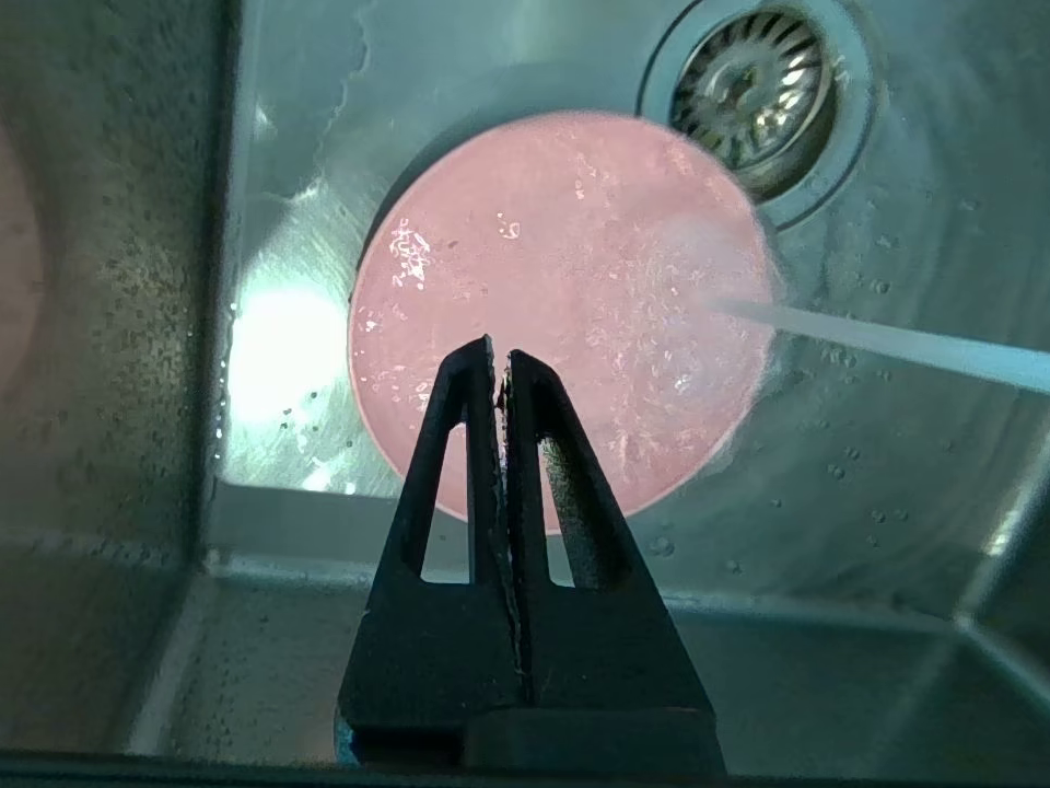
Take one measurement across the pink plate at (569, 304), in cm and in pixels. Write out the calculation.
Physical size ≈ 19.5 cm
Opposite edges: (360, 268), (769, 339)
Size in pixels = √((769 − 360)² + (339 − 268)²) = 415 px
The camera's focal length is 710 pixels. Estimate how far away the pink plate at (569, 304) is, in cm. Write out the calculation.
Distance = focal length × physical size / size in pixels = 710 × 19.5 / 415 = 33.4 cm
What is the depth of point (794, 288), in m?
0.361
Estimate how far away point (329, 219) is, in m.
0.320
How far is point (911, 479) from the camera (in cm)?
40.2
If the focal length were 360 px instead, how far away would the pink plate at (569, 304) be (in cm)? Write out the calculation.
Distance = focal length × physical size / size in pixels = 360 × 19.5 / 415 = 16.9 cm
